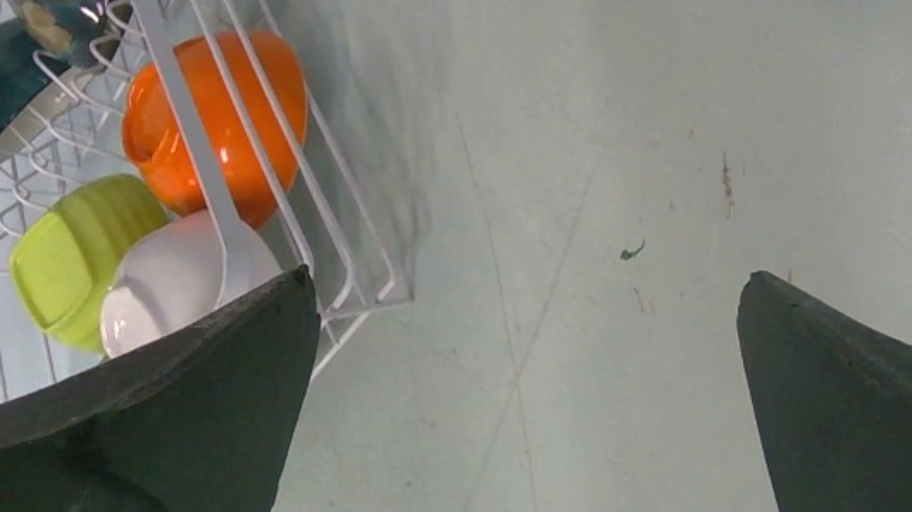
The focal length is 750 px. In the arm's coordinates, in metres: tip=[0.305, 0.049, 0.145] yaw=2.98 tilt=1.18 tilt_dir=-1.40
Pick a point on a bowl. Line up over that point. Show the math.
Bowl: at (154, 143)
Where the gripper would land: (779, 305)
Gap right in the picture ~ -0.291 m
Gap up in the picture ~ 0.088 m
Picture right, in the arm's axes = (cos(yaw), sin(yaw)) = (cos(2.98), sin(2.98)) = (-0.987, 0.161)
Picture up, in the arm's axes = (-sin(yaw), cos(yaw)) = (-0.161, -0.987)
Move = gap right * picture right + gap up * picture up = -0.291 * (-0.987, 0.161) + 0.088 * (-0.161, -0.987) = (0.273, -0.134) m
Goal = tip + move = (0.305, 0.049) + (0.273, -0.134) = (0.578, -0.085) m
Distance to move = sqrt(0.273**2 + (-0.134)**2) = 0.304 m
Lined up before moving (within 0.02 m)? 0.304 >= 0.02, so no
